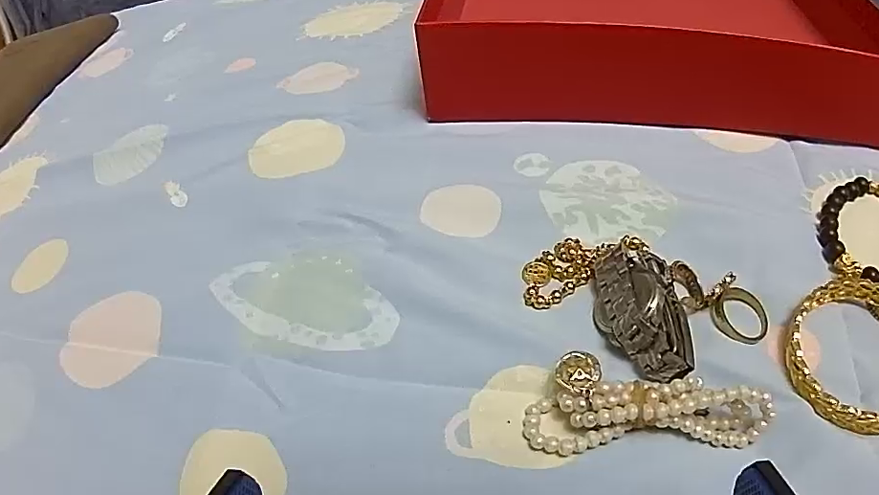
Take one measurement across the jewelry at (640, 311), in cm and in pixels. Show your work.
True span ≈ 2.9 cm
Endpoints: (595, 324), (681, 301)
Apparent span = sqrt((681 - 595)^2 + (324 - 301)^2) = 89 px
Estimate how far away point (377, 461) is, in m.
0.159
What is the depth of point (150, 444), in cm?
16.0
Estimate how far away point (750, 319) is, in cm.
18.6
